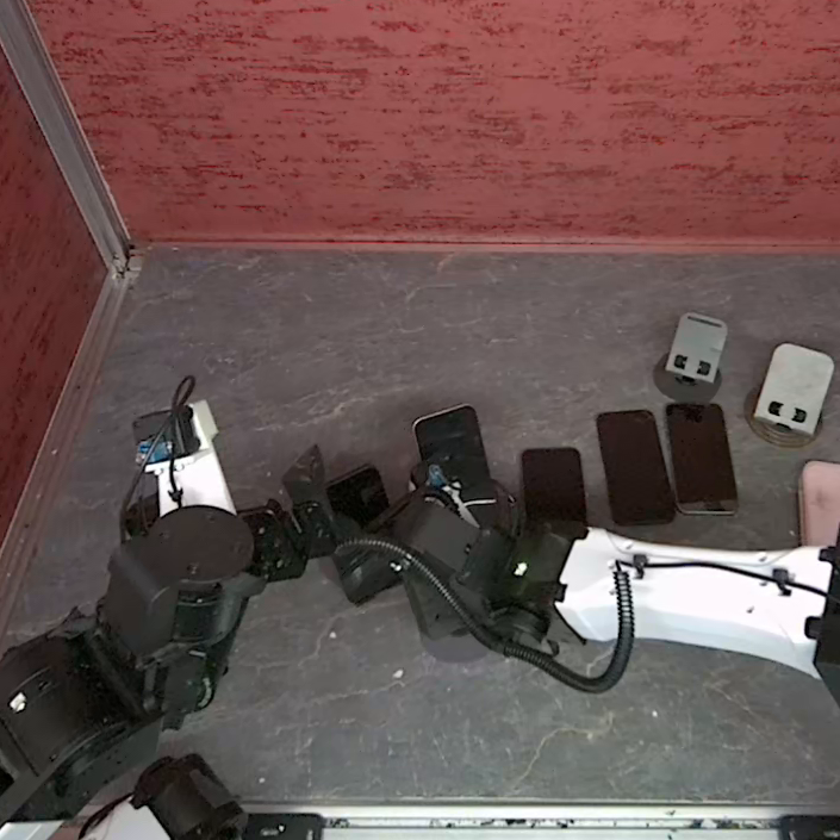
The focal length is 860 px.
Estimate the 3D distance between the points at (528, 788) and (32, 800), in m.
0.487
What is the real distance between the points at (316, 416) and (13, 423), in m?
0.351
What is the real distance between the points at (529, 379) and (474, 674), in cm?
37.4
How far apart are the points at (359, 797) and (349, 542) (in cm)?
32.1
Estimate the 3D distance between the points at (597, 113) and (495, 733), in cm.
71.5
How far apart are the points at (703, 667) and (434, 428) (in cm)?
36.4
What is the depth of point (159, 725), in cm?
47.7
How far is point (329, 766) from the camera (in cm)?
81.0
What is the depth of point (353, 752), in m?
0.817
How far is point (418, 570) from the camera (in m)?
0.635
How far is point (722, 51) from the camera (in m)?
1.014
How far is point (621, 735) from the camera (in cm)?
82.8
